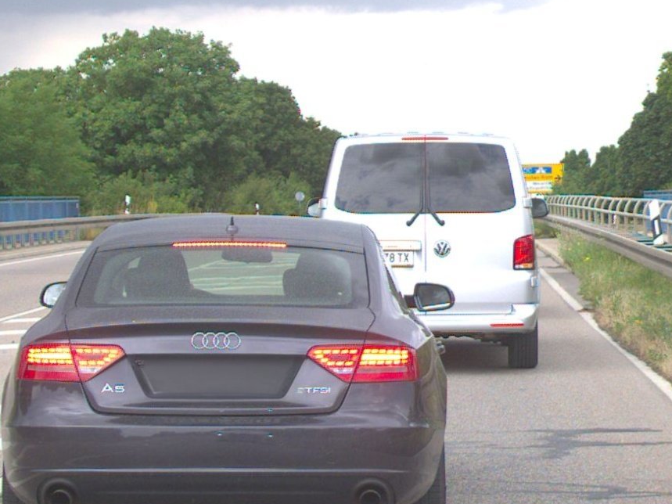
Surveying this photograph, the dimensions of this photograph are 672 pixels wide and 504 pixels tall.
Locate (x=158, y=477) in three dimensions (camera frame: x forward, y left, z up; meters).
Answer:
(10.21, 0.67, -0.85)

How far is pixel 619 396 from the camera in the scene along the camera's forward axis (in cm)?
1942

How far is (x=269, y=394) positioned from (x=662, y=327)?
51.4 ft

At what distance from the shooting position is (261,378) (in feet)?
34.1

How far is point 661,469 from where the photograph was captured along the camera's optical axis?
47.9 feet

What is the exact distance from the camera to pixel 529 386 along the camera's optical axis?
20.3m

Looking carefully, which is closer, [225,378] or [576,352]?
[225,378]

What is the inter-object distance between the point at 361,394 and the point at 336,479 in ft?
1.11

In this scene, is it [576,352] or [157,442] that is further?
[576,352]

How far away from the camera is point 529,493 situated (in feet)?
44.7

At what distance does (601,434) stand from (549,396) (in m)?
2.92

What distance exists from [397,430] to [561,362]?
12395 millimetres

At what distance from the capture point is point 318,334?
1026cm

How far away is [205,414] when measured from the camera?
1027cm

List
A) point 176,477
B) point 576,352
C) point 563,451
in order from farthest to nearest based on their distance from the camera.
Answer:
point 576,352, point 563,451, point 176,477

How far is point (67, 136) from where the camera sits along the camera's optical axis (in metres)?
77.7

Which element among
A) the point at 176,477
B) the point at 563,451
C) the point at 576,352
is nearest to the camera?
the point at 176,477

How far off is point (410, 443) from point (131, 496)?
1077 millimetres

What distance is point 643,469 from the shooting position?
14.6 m

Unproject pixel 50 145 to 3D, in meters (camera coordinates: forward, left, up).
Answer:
(79.74, 8.41, 3.13)

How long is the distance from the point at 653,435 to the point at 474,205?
207 inches

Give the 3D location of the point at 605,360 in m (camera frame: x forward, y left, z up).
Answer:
(23.37, -2.36, -0.94)
